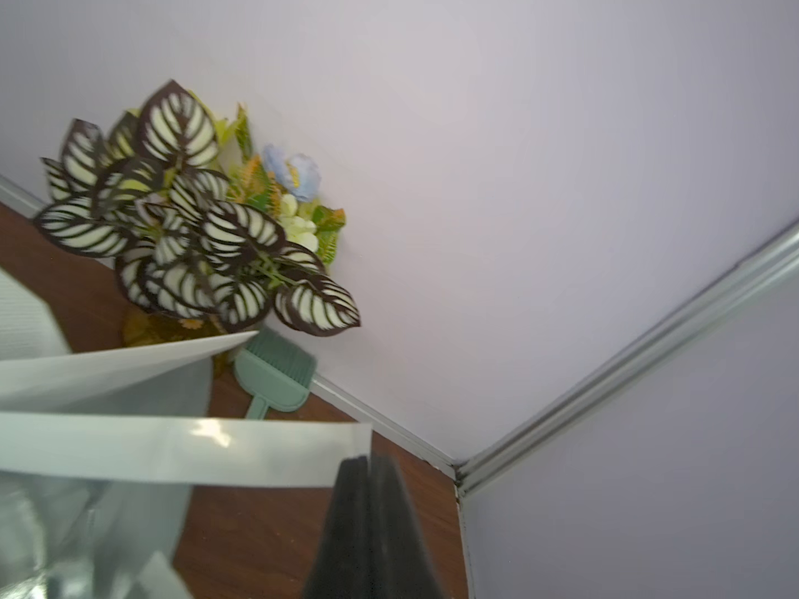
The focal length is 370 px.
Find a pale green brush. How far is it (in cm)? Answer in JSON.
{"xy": [274, 366], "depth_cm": 55.0}
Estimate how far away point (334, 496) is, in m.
0.078
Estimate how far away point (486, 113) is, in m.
0.419
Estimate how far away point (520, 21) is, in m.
0.383
